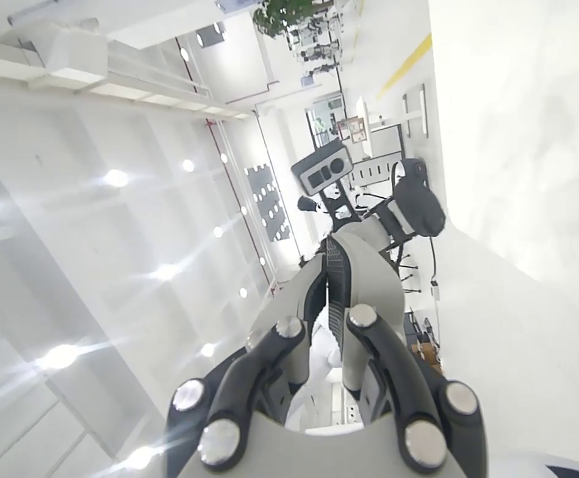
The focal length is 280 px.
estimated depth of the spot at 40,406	408.1 centimeters
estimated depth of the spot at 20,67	434.1 centimeters
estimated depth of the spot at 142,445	464.8 centimeters
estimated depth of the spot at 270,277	832.5 centimeters
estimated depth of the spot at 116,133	588.6 centimeters
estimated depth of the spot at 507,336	176.0 centimeters
